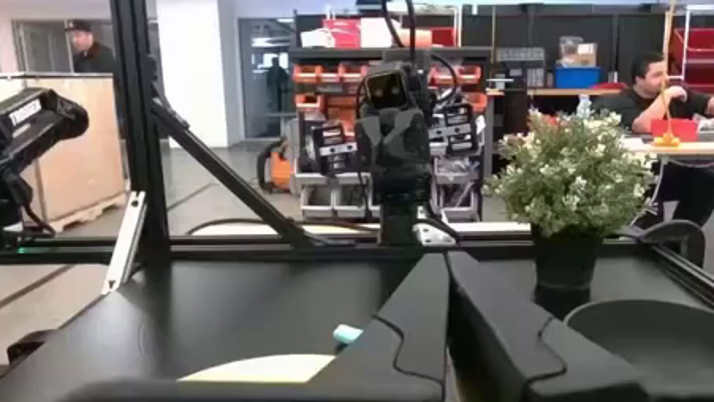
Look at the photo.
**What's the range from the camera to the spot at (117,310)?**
59.9 cm

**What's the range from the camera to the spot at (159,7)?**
517.1 cm

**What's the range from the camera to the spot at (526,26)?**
375.4 cm

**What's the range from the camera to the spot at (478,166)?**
229.0 cm

